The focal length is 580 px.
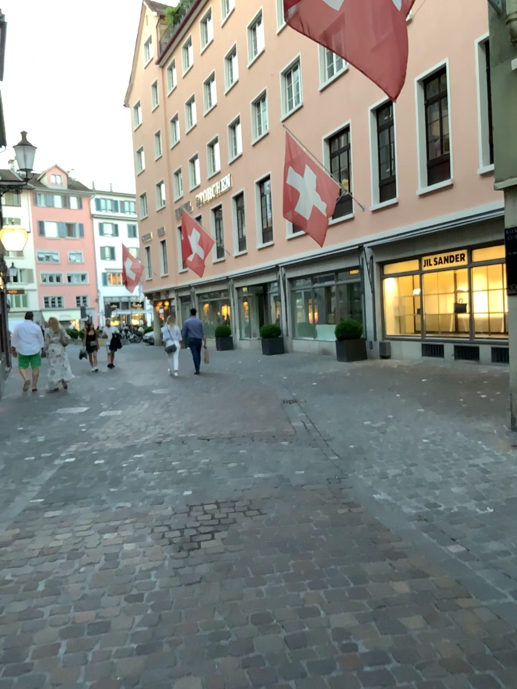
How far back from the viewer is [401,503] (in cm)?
394

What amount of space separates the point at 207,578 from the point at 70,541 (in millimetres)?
1082

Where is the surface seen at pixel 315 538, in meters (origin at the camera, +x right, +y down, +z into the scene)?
(0.34, 1.18, 3.38)

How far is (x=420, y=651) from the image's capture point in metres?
2.21

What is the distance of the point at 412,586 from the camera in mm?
2742

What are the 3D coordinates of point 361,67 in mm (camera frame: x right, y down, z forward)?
(849, -2215, 4746)

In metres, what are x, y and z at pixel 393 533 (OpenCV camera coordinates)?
(0.81, 1.16, 3.43)

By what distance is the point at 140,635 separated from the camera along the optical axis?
7.94ft

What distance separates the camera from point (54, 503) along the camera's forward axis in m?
4.28

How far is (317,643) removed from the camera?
229 centimetres

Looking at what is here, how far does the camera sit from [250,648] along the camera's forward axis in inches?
89.6

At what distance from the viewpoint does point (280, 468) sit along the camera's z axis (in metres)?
4.95

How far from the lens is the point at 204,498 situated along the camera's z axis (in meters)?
4.23

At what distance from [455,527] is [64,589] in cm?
223

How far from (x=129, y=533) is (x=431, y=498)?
205cm
